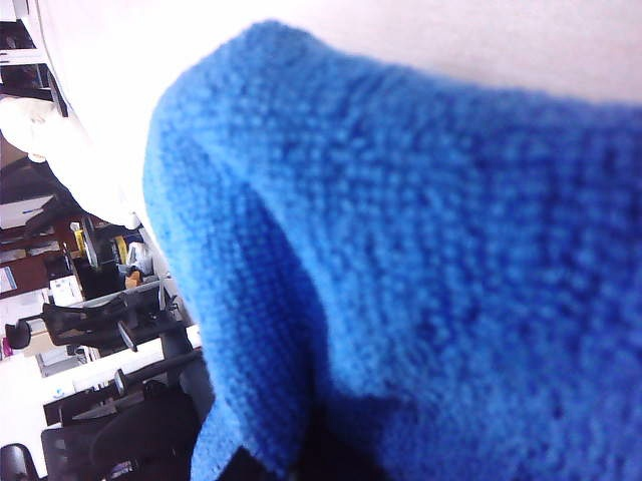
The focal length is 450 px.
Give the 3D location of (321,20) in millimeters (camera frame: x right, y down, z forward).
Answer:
(-1, -43, 90)

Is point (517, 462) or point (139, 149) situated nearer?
point (517, 462)

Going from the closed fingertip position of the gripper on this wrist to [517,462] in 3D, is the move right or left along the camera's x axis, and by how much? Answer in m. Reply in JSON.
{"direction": "right", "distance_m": 0.040}

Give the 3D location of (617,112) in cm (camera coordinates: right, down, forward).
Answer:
(3.6, -1.5, 5.6)

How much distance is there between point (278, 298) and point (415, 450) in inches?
1.41

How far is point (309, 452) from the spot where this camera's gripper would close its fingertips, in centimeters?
1.5

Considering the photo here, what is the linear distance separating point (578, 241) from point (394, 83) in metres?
0.033

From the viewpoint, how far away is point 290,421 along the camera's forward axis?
84 millimetres

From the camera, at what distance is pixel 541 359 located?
0.219 ft

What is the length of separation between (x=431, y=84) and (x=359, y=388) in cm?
5.1

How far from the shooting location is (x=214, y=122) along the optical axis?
0.072 metres

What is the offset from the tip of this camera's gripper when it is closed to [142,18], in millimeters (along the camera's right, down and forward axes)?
(-67, -128, 93)

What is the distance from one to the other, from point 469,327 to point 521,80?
0.036m

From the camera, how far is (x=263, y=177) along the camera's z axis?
0.239ft

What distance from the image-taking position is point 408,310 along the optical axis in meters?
0.072

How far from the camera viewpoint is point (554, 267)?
6.2 cm

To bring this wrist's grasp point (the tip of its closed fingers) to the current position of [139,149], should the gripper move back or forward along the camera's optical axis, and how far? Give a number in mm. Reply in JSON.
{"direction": "forward", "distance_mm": 169}

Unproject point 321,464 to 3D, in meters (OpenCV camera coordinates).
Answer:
(-0.001, 0.039, 0.078)

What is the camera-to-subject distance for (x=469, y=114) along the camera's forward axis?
6.3 cm

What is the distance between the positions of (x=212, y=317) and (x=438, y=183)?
4.7cm

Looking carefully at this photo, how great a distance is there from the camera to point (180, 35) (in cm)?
15.8

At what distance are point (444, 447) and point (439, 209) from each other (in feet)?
0.137

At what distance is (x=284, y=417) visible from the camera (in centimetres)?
8.4

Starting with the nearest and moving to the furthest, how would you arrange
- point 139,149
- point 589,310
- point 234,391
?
1. point 589,310
2. point 234,391
3. point 139,149

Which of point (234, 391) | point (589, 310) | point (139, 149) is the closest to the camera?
point (589, 310)

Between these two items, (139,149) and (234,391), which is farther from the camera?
(139,149)

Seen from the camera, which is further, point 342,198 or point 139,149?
point 139,149
